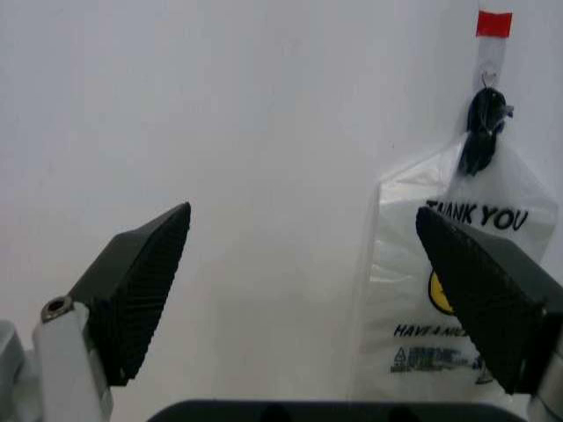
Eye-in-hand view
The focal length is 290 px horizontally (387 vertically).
(1) which one closer to camera, the hanging bag located at (405, 281) or the point at (120, 278)?
Solution: the point at (120, 278)
(2) How far off is the point at (514, 112) from whoever took this picture?
Solution: approx. 424 mm
(3) Tell me the distance from the viewpoint to the point at (99, 329).
Solution: approx. 76 mm
(4) Quick one: depth of the point at (191, 55)?
Solution: approx. 374 mm
(5) Checking: how far is the point at (479, 39) from my camera right now?
Solution: approx. 400 mm
(6) what depth is the point at (406, 202) at
Solution: approx. 410 mm
(7) If I'm looking through this camera, how far away is the point at (484, 42)?
Solution: approx. 402 mm
(8) need distance the hanging bag located at (405, 281) to the point at (479, 39)
Solution: approx. 280 mm
